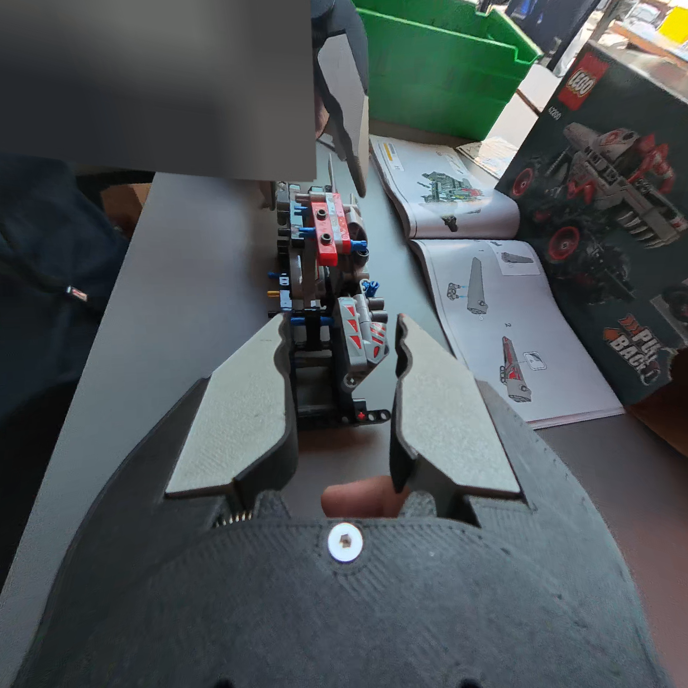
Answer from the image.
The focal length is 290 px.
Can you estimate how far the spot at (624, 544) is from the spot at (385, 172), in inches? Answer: 14.8 inches.
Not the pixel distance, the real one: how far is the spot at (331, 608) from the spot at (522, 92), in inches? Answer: 33.6 inches.
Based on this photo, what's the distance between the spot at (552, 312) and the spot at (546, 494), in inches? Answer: 10.3 inches.
